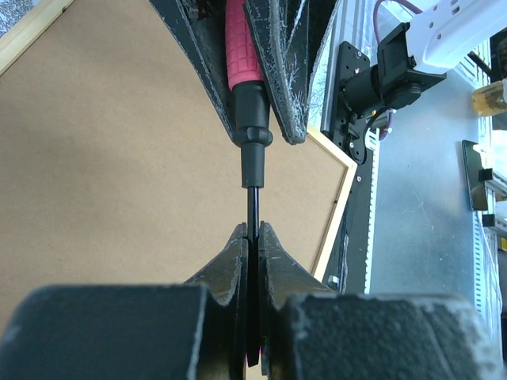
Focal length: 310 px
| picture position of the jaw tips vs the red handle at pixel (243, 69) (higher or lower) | Lower. |
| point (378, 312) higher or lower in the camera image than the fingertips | Lower. |
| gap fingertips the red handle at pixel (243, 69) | 7.3 cm. |
